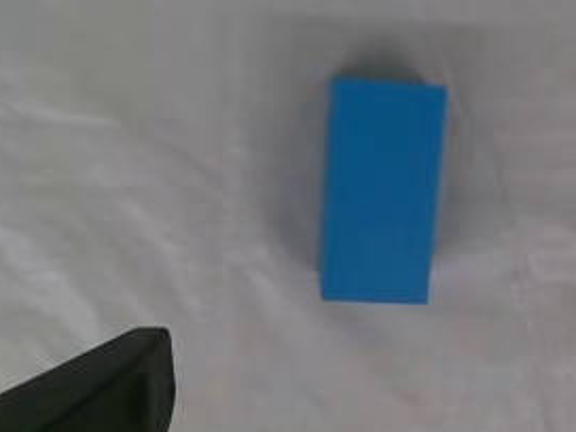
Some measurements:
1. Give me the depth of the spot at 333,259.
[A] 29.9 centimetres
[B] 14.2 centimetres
A
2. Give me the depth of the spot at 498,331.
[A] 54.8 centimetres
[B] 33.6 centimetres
B
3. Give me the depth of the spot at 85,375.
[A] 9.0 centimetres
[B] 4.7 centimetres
A
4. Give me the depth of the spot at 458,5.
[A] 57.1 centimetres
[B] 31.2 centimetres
B
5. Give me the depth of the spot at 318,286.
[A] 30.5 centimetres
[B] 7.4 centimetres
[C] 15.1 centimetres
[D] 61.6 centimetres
A
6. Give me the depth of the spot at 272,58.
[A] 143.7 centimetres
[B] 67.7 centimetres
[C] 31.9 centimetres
C
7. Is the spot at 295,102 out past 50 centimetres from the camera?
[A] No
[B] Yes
A
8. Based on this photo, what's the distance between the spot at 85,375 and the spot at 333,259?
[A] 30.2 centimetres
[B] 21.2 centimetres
B
